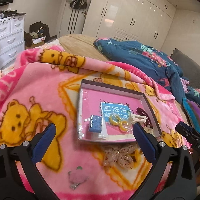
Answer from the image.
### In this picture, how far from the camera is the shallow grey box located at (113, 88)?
391 mm or so.

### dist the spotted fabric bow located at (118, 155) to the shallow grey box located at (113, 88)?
roughly 263 mm

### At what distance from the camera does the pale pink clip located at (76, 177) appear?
Depth: 155 mm.

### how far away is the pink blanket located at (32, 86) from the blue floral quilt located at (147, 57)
Somewhere around 713 mm.

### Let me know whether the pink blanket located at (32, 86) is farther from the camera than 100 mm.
yes

